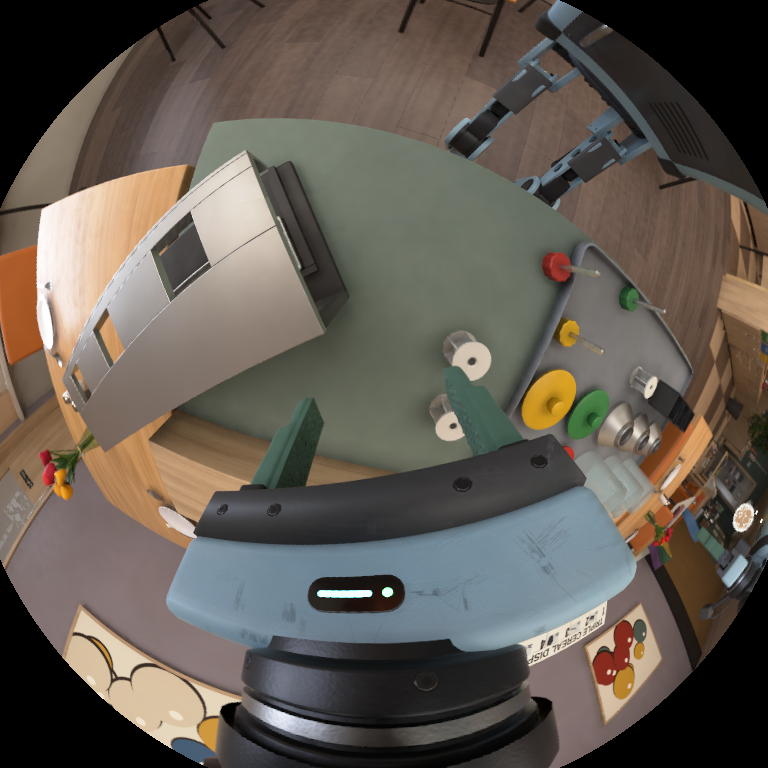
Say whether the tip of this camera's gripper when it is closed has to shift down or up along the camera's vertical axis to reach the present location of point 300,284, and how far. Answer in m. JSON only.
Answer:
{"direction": "up", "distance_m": 0.062}

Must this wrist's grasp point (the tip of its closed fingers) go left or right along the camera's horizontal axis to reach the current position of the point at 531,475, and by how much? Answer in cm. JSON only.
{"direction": "right", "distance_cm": 3.7}

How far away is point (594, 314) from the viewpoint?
0.897 feet

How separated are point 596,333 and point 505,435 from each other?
0.359m

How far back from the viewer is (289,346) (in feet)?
0.464

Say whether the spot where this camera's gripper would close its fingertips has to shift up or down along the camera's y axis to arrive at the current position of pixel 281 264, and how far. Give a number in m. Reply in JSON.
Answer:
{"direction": "up", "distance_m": 0.072}

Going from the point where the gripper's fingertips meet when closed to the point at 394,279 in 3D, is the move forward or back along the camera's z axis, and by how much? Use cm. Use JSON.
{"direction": "forward", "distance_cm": 11.2}

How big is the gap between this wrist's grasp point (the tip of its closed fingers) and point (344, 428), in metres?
0.216

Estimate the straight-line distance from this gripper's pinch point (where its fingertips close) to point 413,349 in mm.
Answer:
162

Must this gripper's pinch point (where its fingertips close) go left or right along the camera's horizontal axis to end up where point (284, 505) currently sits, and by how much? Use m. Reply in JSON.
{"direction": "left", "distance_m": 0.025}

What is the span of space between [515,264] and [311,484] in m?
0.387

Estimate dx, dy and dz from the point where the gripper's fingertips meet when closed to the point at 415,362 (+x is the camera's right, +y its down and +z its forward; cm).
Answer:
(4.1, -3.4, 15.8)

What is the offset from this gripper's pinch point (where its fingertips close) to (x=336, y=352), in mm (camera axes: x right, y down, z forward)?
(-55, -46, 149)

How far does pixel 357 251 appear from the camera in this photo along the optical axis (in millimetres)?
249

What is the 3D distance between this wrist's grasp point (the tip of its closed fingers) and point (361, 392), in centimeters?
17.7

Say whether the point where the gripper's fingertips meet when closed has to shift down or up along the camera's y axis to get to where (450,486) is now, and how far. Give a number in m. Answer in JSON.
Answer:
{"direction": "down", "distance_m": 0.017}

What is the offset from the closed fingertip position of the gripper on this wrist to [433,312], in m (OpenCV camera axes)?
(0.059, -0.090, 0.130)

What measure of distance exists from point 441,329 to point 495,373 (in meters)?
0.100

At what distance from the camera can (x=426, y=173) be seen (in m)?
0.207

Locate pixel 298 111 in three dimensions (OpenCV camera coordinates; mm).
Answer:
(-360, -1146, 579)
